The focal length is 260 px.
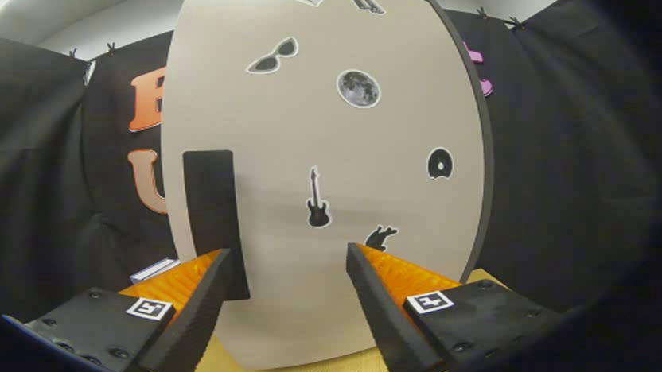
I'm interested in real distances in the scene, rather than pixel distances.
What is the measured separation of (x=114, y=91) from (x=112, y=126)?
0.18 metres

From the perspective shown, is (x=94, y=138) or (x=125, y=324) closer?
(x=125, y=324)

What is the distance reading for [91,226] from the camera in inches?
29.31

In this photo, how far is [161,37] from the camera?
2.416ft

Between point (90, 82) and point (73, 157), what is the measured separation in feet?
1.41

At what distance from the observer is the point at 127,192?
2.599 ft

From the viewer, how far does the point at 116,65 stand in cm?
73.0

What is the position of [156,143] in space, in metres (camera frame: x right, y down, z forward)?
(-0.621, -0.166, 0.772)

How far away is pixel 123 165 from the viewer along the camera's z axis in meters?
0.78

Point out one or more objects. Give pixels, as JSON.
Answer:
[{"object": "pale cabinet door", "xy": [329, 169]}]

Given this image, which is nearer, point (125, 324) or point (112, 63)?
point (125, 324)

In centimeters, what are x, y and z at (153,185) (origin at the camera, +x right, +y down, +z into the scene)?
(-63.6, 1.2, 79.1)

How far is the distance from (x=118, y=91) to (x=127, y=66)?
135mm

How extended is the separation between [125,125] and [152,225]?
18.44 inches

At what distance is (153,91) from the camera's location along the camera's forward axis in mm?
748

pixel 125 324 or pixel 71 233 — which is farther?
pixel 71 233

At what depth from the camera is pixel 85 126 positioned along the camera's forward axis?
723 millimetres

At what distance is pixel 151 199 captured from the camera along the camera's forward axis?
798 millimetres
